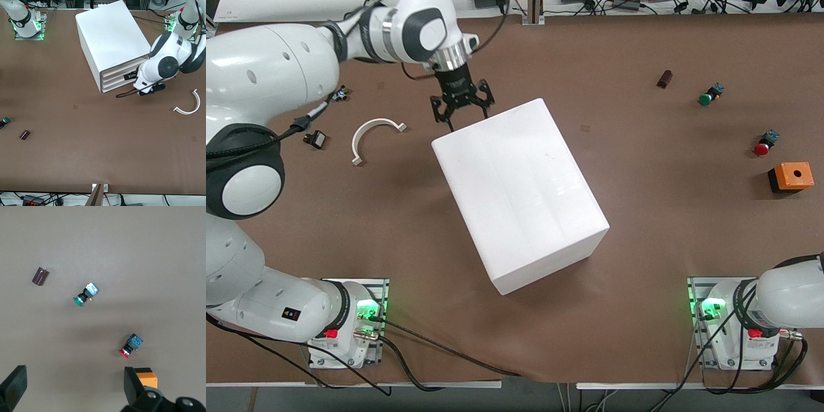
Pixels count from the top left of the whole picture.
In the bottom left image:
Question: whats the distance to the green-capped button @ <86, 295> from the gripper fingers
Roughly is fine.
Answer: roughly 36 centimeters

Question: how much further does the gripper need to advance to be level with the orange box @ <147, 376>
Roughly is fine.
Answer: roughly 33 centimeters

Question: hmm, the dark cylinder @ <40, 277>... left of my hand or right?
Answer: left

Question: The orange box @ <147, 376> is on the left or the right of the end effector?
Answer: right

